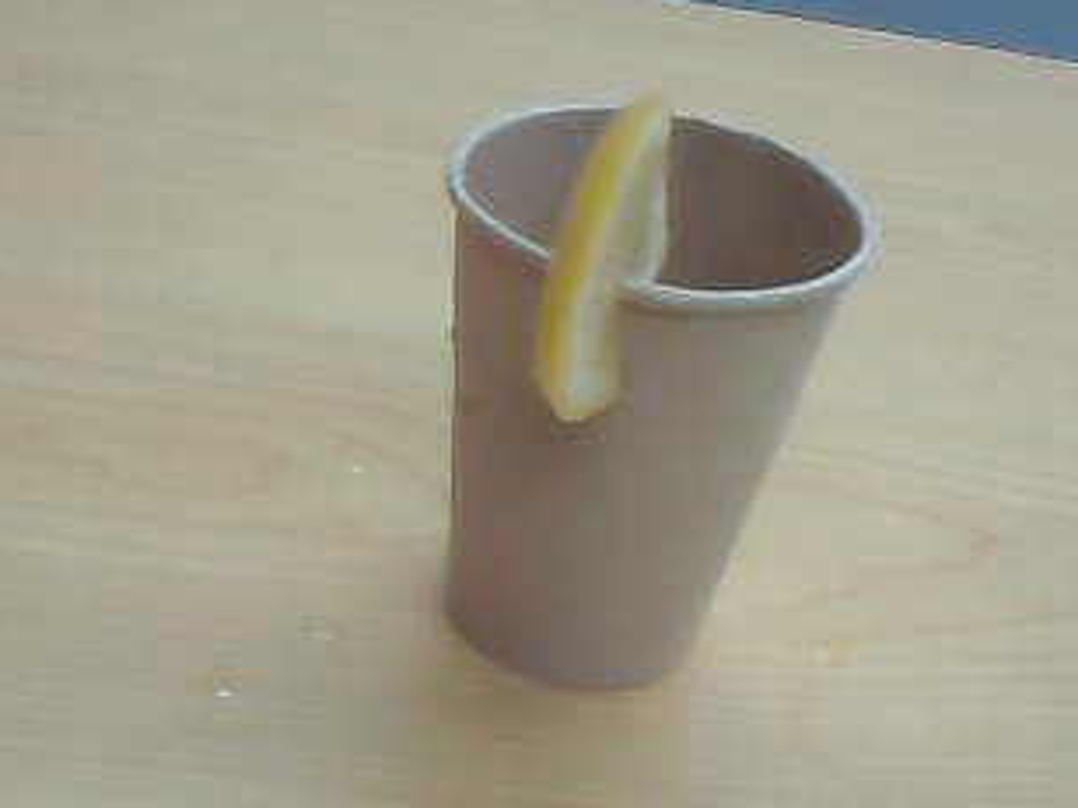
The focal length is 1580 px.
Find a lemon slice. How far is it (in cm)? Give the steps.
Position in the image: (614, 215)
Endpoints: (564, 416), (651, 95)
Span in pixels = √((651 - 564)² + (416 - 95)²) = 333 px
Real span ≈ 4.7 cm
Depth = focal length · real span / span in pixels = 1580 · 4.7 / 333 = 22.3 cm
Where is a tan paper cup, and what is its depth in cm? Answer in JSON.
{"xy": [589, 533], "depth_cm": 28.0}
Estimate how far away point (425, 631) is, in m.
0.316
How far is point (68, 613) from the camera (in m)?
0.304
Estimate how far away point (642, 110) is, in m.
0.227
